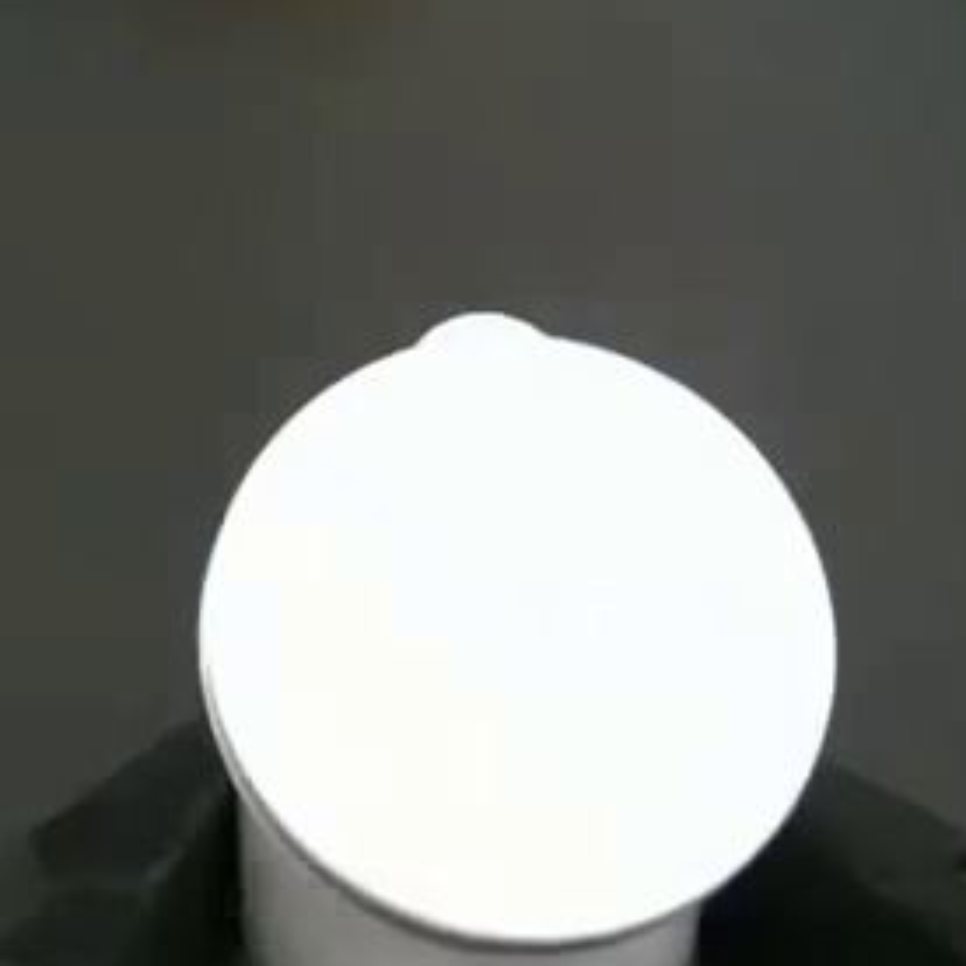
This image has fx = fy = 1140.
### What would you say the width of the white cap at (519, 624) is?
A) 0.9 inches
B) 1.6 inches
B

